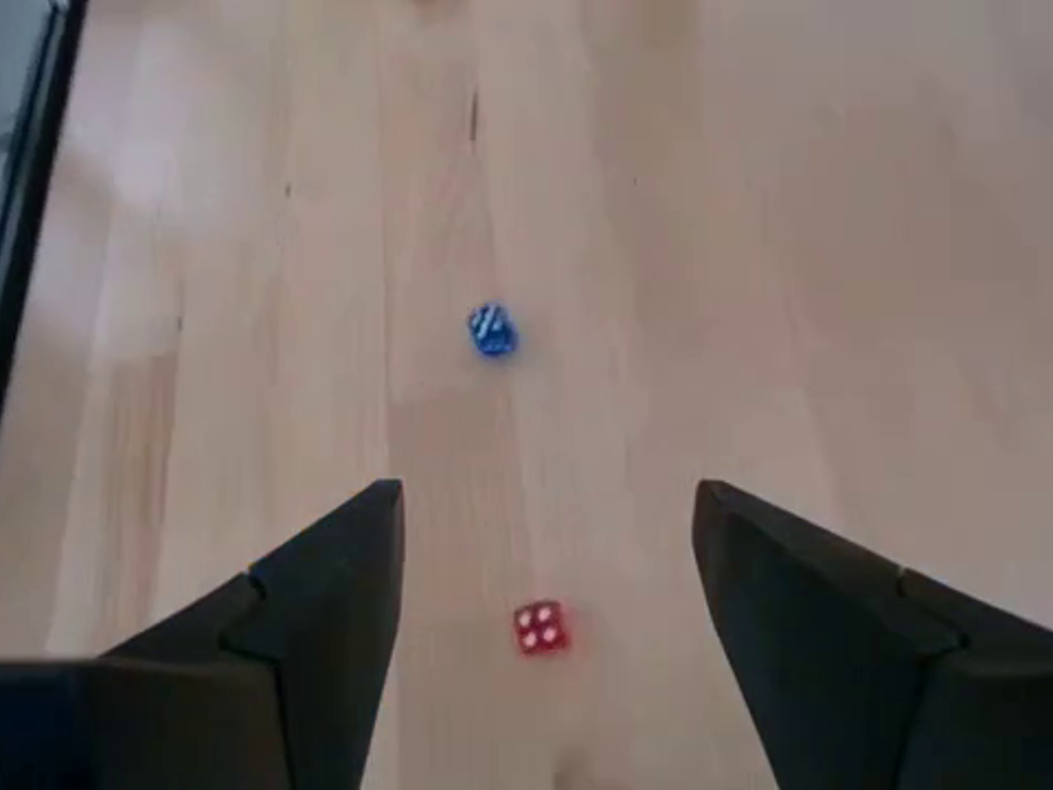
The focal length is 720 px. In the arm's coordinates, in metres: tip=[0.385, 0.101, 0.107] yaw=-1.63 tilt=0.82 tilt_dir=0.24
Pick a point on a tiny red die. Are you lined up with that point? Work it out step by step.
Tiny red die: at (542, 630)
Spot straight below the gripper: (643, 611)
Offset right in the image ≈ -0.031 m
Offset up in the image ≈ -0.006 m
Image right, in the arm's axes = (cos(yaw), sin(yaw)) = (cos(-1.63), sin(-1.63)) = (-0.059, -0.998)
Image up, in the arm's axes = (-sin(yaw), cos(yaw)) = (0.998, -0.059)
Move = offset right × image right + offset up × image up = -0.031 × (-0.059, -0.998) + (-0.006) × (0.998, -0.059) = (-0.004, 0.031) m
Target = tip + move = (0.385, 0.101) + (-0.004, 0.031) = (0.381, 0.132) m
Distance to move = √((-0.004)² + 0.031²) = 0.031 m
Lined up (within 0.02 m)? 0.031 ≥ 0.02, so no
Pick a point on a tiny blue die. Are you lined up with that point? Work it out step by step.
Tiny blue die: at (488, 330)
Spot straight below the gripper: (643, 611)
Offset right in the image ≈ -0.046 m
Offset up in the image ≈ 0.095 m
Image right, in the arm's axes = (cos(yaw), sin(yaw)) = (cos(-1.63), sin(-1.63)) = (-0.059, -0.998)
Image up, in the arm's axes = (-sin(yaw), cos(yaw)) = (0.998, -0.059)
Move = offset right × image right + offset up × image up = -0.046 × (-0.059, -0.998) + 0.095 × (0.998, -0.059) = (0.098, 0.040) m
Target = tip + move = (0.385, 0.101) + (0.098, 0.040) = (0.483, 0.141) m
Distance to move = √(0.098² + 0.040²) = 0.106 m
Lined up (within 0.02 m)? 0.106 ≥ 0.02, so no
